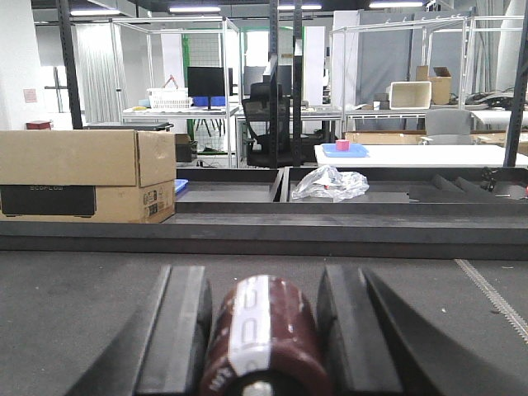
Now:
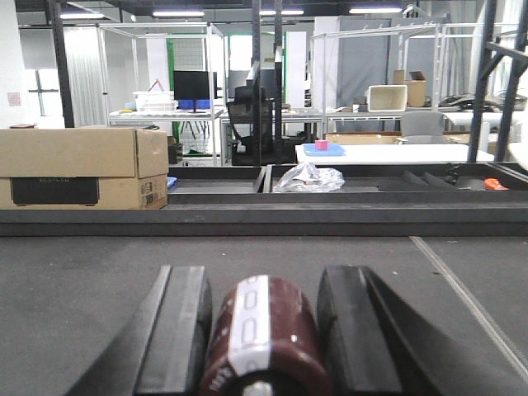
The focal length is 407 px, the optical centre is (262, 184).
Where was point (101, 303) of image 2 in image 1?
[88, 342]
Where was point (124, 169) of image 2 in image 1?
[124, 177]
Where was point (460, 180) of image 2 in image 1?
[498, 186]
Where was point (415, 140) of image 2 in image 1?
[440, 140]
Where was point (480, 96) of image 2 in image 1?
[520, 94]
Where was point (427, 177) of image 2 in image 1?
[461, 183]
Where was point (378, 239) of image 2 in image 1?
[416, 262]
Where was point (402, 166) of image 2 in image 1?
[432, 170]
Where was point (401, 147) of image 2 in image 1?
[428, 148]
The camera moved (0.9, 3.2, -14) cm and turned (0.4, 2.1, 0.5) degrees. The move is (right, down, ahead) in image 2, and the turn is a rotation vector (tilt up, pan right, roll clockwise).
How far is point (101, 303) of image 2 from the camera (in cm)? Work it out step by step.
Match in image 1: (88, 342)
Lens distortion: small
Corrected for the turn = (88, 342) rotated by (-0.4, -2.1, -0.5) degrees = (71, 350)
Disparity in y = 350 - 303 = 47 px
Pixels from centre = 350 - 184 = 166 px
Depth = (focal length · move down - pixels from centre · move ahead) / disparity = (407 · 3.2 - 166 · (-14)) / 47 = (1302.4 - (-2324)) / 47 = 3626.4 / 47 = 77.2 cm
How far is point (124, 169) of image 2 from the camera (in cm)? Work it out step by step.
Match in image 1: (124, 177)
Lens distortion: small
Corrected for the turn = (124, 177) rotated by (-0.4, -2.1, -0.5) degrees = (107, 181)
Disparity in x = 107 - 124 = -17 px
Pixels from centre = 107 - 262 = -155 px
Depth = (focal length · move right - pixels from centre · move ahead) / disparity = (407 · 0.9 - (-155) · (-14)) / (-17) = (366.3 - 2170) / (-17) = -1803.7 / (-17) = 106.1 cm
